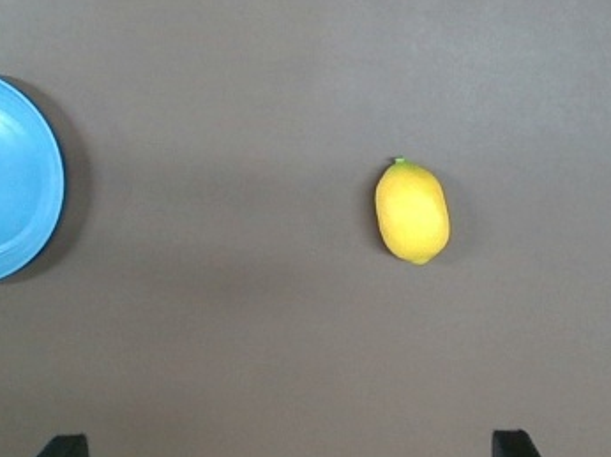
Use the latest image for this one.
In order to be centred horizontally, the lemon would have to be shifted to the left.
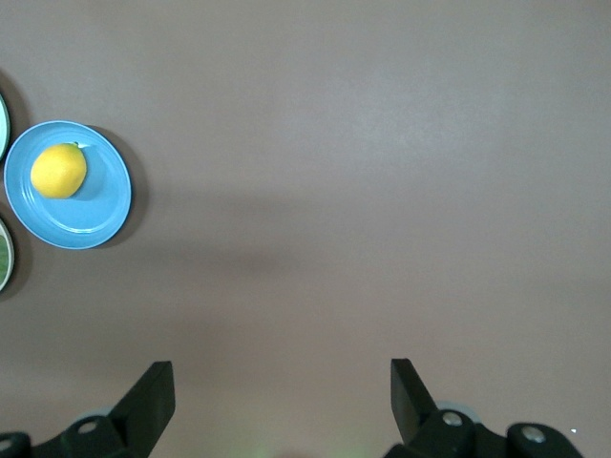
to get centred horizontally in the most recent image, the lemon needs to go right.
